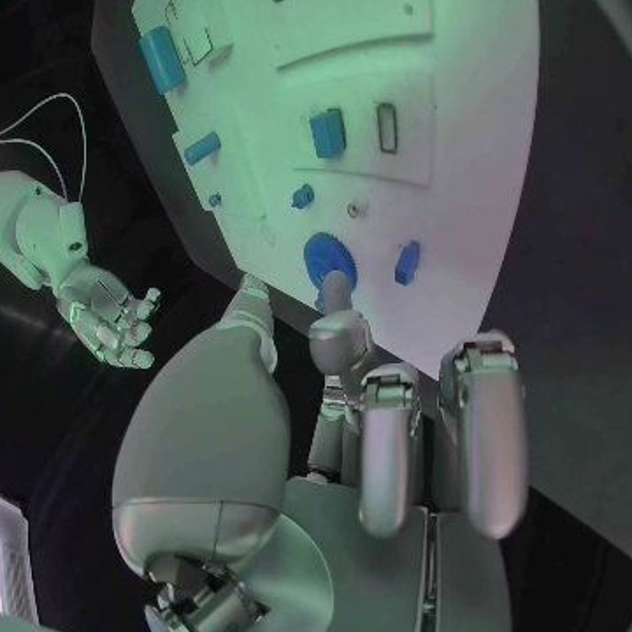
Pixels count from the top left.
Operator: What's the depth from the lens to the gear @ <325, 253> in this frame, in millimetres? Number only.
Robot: 223
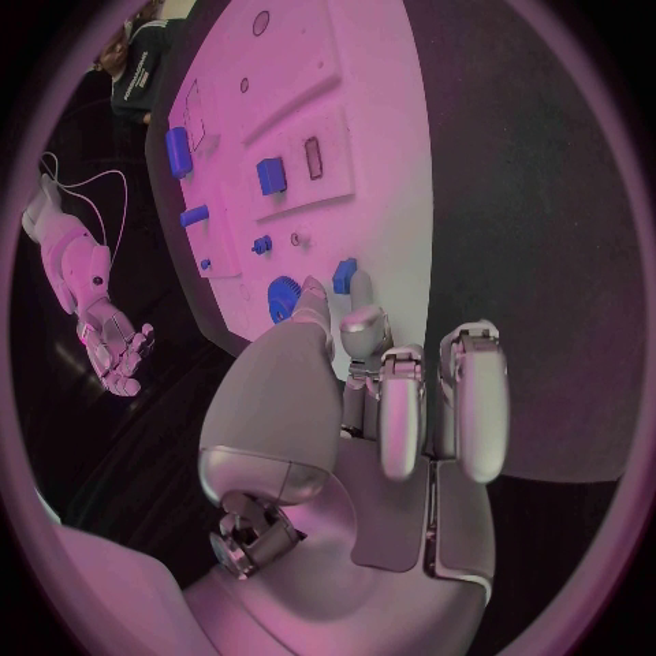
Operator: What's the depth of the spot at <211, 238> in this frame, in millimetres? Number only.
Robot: 227
